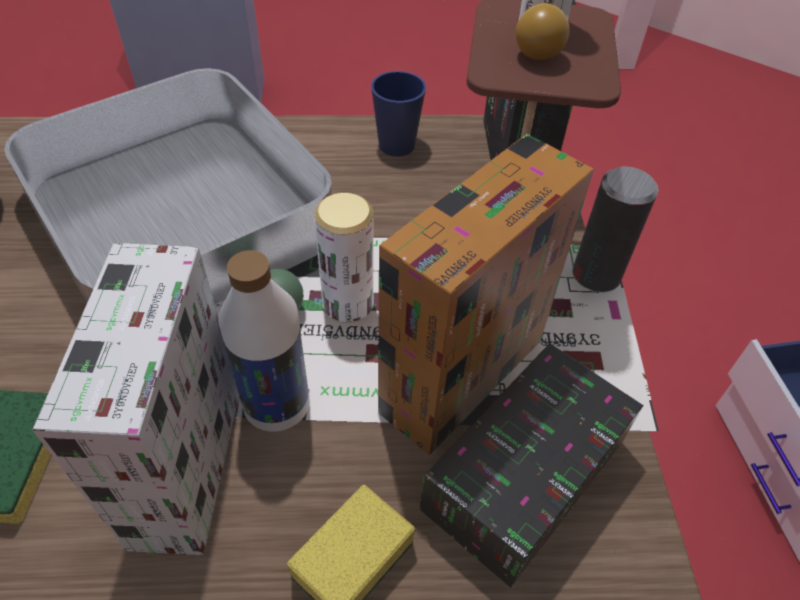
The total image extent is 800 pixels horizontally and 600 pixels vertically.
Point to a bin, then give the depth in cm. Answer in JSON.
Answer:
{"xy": [171, 177], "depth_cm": 83.2}

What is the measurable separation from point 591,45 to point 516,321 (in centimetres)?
24.5

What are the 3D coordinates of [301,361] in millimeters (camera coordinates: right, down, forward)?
(-83, 52, 577)

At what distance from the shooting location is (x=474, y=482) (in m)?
0.525

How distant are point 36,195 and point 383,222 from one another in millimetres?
408

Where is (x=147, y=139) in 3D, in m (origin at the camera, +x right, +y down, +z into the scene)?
(-0.321, -0.204, 0.874)

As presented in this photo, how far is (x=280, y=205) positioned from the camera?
0.806 m

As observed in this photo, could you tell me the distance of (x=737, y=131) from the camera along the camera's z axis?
2402mm

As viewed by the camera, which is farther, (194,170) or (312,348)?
(194,170)

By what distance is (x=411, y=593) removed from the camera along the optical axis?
21.04 inches

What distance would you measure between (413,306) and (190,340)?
15.9cm

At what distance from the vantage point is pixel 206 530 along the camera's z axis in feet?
1.815

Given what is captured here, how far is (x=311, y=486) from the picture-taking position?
1.930ft

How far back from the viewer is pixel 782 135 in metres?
2.394

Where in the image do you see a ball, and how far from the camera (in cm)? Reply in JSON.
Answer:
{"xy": [542, 31], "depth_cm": 53.9}

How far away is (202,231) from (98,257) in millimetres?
113

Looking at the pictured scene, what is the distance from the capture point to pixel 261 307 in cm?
50.8

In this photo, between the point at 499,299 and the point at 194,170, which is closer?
the point at 499,299

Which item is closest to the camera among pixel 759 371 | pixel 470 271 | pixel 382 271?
pixel 470 271
